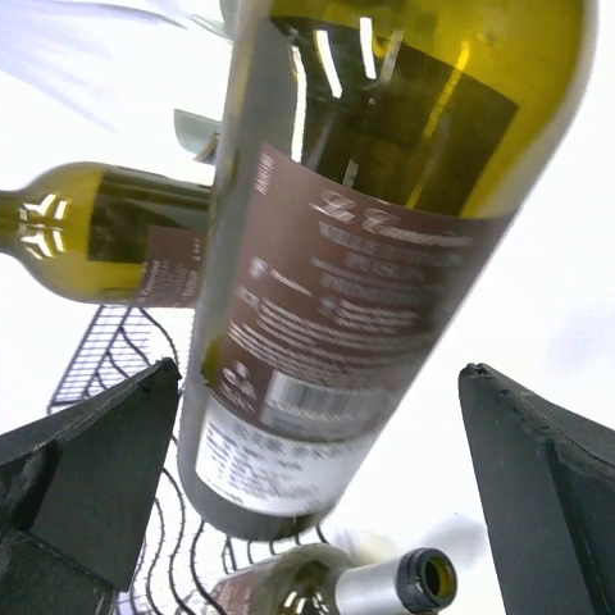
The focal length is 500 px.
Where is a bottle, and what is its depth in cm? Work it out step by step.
Pixel: (101, 233)
Opposite edges: (61, 294), (72, 164)
Size in the image = √((72 − 61)² + (294 − 164)²) = 130 px
Physical size ≈ 6.4 cm
Depth = focal length × physical size ÷ size in the image = 500 × 6.4 ÷ 130 = 24.6 cm
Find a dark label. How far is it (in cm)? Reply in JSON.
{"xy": [352, 278], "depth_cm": 10.3}
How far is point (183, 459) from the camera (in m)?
0.170
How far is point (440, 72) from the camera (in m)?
0.085
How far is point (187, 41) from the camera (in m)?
0.299
